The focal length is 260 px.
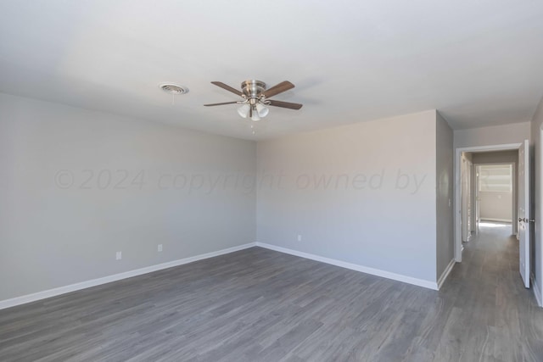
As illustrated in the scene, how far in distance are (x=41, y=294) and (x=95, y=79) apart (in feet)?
9.24

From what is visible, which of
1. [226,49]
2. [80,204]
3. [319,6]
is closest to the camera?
[319,6]

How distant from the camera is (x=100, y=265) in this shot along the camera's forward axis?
12.5 feet

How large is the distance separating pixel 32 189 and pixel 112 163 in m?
0.97

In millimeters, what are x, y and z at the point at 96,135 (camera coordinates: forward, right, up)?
(3789, -2553, 668)

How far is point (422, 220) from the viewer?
3785 mm

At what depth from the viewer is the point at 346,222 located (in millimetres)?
4625

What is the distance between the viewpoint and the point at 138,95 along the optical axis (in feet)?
10.2

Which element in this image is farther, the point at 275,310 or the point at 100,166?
the point at 100,166

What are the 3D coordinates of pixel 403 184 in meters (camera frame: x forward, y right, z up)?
(3.99, 2.03, -0.05)

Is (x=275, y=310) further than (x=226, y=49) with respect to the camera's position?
Yes

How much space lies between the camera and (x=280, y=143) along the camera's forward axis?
5730 mm

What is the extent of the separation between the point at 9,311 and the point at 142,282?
1.41 meters

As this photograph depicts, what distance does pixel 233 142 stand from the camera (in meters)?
5.71

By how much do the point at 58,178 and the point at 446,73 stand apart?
471 cm

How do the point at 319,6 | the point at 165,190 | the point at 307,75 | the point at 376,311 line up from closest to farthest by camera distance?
the point at 319,6 < the point at 307,75 < the point at 376,311 < the point at 165,190

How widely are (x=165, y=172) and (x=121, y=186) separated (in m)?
0.74

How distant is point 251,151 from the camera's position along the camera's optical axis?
20.0 ft

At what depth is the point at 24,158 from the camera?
323cm

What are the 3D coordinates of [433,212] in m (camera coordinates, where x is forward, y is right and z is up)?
(3.69, 2.31, -0.45)

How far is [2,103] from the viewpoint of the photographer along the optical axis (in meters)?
3.07

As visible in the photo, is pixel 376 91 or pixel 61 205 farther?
pixel 61 205

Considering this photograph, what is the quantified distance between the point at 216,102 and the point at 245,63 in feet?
3.78
